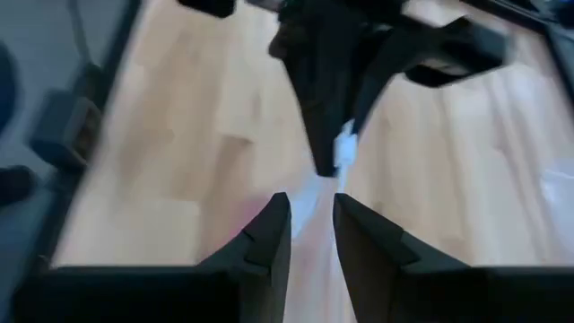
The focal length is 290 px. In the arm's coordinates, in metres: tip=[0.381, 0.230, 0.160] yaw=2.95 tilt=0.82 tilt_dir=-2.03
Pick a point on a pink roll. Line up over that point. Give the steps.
Pink roll: pixel (308, 213)
Where the gripper would land: (244, 258)
Error right in the image ≈ 0.063 m
Error up in the image ≈ 0.045 m
Image right, in the arm's axes = (cos(yaw), sin(yaw)) = (cos(2.95), sin(2.95)) = (-0.982, 0.190)
Image up, in the arm's axes = (-sin(yaw), cos(yaw)) = (-0.190, -0.982)
Move = error right × image right + error up × image up = 0.063 × (-0.982, 0.190) + 0.045 × (-0.190, -0.982) = (-0.070, -0.032) m
Goal = tip + move = (0.381, 0.230) + (-0.070, -0.032) = (0.311, 0.198) m
Length of the move = √((-0.070)² + (-0.032)²) = 0.077 m
Lined up before the move (within 0.02 m)? 0.077 ≥ 0.02, so no
